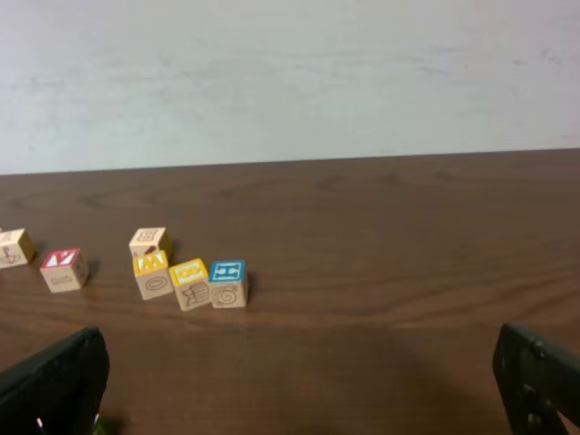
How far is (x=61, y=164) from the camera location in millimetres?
631

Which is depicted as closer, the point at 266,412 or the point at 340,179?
the point at 266,412

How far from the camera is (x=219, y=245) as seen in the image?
42.6 cm

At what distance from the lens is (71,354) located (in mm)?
82

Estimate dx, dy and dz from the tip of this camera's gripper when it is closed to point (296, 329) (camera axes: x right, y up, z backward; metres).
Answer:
(0.005, -0.056, -0.224)

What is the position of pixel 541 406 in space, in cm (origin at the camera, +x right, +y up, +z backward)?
(5.3, -4.0, -8.1)

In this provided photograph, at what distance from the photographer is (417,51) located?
0.517m

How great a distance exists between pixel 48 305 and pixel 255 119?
1.154 ft

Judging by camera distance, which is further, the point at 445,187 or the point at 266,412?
the point at 445,187

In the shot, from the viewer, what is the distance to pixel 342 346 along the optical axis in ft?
0.988

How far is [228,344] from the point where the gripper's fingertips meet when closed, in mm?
230

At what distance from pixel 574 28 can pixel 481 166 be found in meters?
0.204

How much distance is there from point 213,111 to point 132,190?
16.2 cm

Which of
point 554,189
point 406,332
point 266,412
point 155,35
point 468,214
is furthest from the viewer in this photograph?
point 155,35

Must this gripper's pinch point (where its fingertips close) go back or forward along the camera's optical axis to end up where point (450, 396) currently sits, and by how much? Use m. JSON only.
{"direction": "forward", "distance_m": 0.163}

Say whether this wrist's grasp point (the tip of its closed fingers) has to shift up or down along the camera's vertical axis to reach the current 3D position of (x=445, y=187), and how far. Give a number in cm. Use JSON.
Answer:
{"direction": "up", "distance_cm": 7.3}

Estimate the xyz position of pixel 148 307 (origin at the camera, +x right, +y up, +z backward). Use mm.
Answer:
(-128, -81, -353)

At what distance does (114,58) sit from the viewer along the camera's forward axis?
542mm

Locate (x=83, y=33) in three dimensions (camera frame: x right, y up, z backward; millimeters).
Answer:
(-279, 250, -528)

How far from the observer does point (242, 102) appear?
1.836 feet

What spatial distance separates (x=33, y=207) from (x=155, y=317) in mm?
324

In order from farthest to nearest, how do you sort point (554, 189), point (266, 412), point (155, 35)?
point (155, 35) → point (554, 189) → point (266, 412)

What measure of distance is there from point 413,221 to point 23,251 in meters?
0.423

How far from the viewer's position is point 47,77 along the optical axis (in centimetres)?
56.2

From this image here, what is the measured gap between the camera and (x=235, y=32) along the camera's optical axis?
0.516m

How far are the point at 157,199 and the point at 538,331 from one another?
17.69 inches

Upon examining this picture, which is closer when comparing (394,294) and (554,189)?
(394,294)
